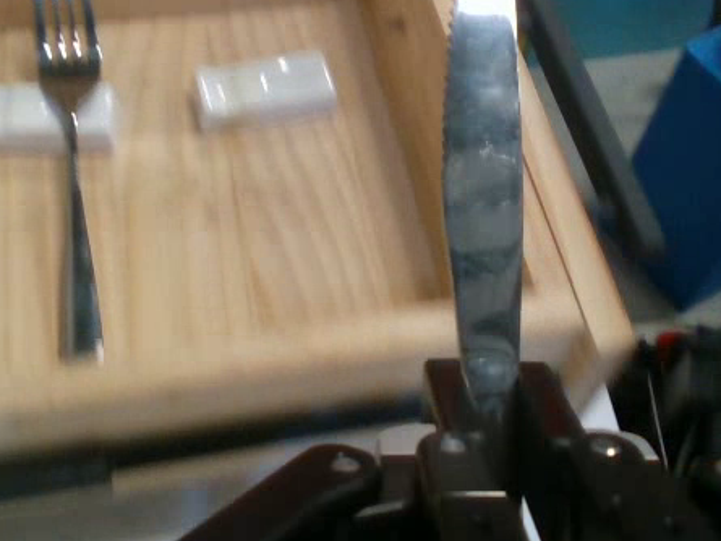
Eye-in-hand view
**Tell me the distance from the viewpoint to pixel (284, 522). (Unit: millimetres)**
123 mm

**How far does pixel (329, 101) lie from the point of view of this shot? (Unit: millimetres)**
536 mm

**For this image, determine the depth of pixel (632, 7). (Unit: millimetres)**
1361 mm

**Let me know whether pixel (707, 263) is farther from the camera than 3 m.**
no

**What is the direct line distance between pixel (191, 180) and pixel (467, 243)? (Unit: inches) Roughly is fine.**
14 in

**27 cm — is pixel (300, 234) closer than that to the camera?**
no

